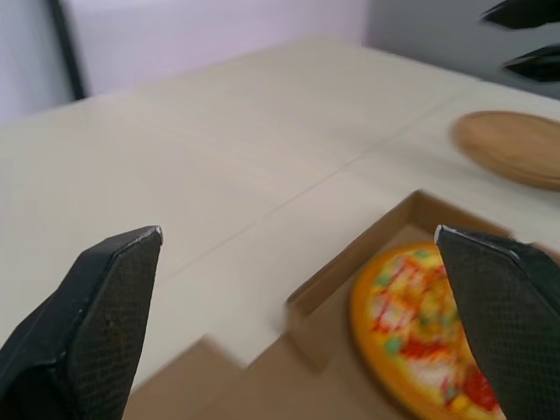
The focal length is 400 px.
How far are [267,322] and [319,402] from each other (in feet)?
0.225

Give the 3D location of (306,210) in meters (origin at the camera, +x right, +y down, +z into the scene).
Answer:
(0.028, 0.000, 0.419)

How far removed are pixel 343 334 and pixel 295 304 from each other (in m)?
0.046

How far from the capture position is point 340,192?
1.467 feet

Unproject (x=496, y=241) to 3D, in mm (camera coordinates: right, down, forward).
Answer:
(42, 6, 80)

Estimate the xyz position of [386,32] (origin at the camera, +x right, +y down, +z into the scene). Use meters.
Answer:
(0.236, -0.394, 0.890)

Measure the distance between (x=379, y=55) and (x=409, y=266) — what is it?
64.6 cm

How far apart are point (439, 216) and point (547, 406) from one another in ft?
1.045

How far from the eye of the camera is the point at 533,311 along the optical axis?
6.9 centimetres

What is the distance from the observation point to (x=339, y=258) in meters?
0.313

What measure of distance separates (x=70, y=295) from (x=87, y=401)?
17 mm

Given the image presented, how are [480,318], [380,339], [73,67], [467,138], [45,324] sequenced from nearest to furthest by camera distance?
[45,324] < [480,318] < [380,339] < [467,138] < [73,67]

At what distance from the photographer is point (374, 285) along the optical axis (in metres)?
0.308

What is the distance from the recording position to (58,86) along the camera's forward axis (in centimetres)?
75.7

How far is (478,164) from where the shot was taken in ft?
1.642

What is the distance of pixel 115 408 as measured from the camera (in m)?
0.072

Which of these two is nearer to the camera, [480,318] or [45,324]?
[45,324]

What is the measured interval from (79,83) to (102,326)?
0.805m

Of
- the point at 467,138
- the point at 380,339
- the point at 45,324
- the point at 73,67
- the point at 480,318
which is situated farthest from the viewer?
the point at 73,67

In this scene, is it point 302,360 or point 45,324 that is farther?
point 302,360

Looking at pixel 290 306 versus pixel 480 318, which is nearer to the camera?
pixel 480 318

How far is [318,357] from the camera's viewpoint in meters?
0.282

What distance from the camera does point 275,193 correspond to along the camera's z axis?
0.442m
